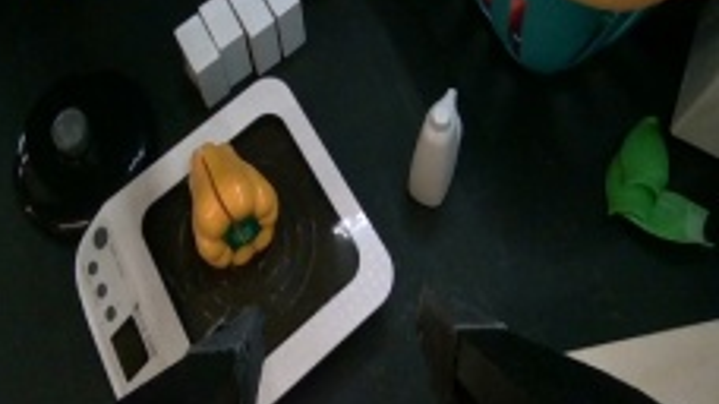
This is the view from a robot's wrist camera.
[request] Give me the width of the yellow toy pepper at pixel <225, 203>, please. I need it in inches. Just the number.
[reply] 2.0
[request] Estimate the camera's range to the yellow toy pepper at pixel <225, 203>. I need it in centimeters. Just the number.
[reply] 28.7
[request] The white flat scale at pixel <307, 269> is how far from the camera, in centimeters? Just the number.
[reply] 31.9
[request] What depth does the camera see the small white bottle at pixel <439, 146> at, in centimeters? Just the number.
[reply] 31.1
